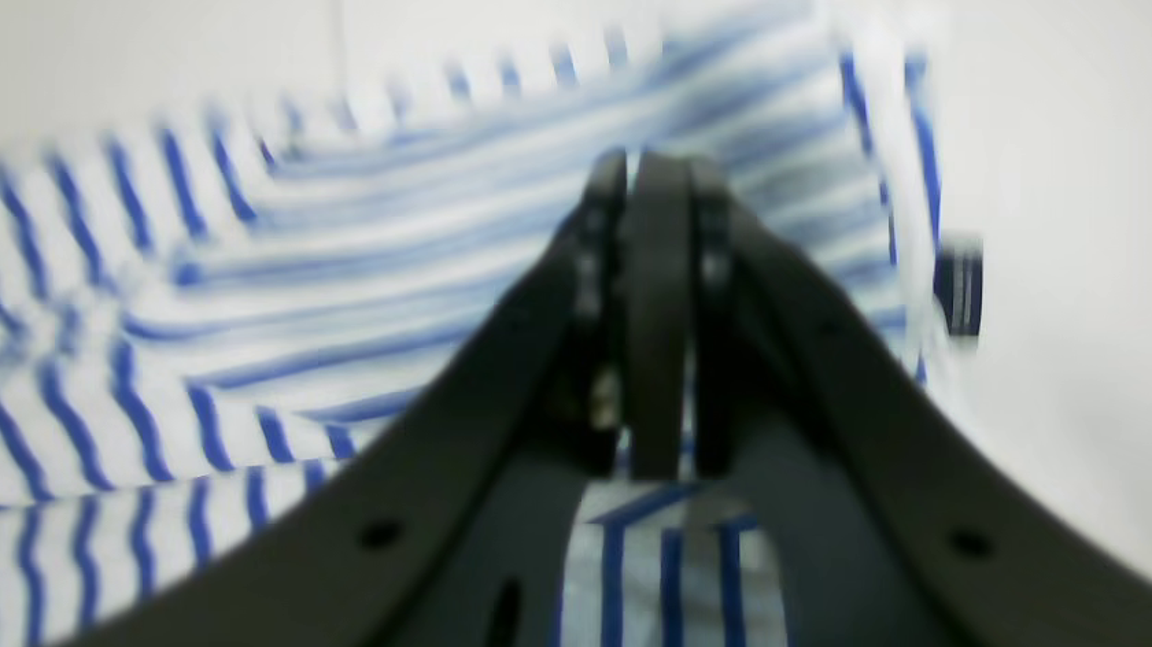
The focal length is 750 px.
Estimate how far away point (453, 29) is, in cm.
24.6
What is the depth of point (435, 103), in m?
0.244
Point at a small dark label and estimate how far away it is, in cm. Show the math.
Location: (956, 289)
Endpoints: (958, 236), (958, 337)
Size in the image = 337 − 236 = 101 px
True size ≈ 3.1 cm
Depth = focal length × true size ÷ size in the image = 750 × 3.1 ÷ 101 = 23.0 cm
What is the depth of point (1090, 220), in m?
0.229
